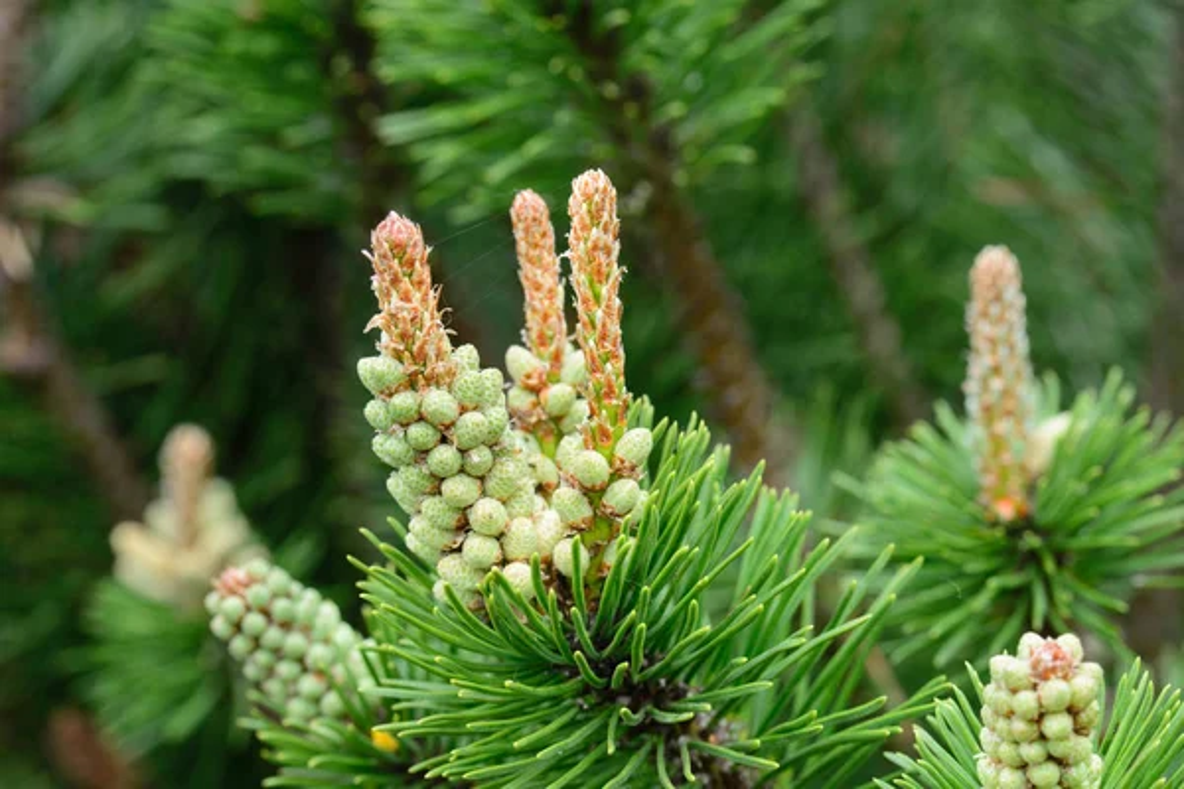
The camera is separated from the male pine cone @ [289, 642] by 29.3 centimetres.
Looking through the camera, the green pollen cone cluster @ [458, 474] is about 26.0 centimetres away.
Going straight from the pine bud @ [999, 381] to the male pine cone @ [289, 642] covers 12.5 centimetres.
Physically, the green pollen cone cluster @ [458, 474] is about 3.6 centimetres in length.
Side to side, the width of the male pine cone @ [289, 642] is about 1.7 centimetres.
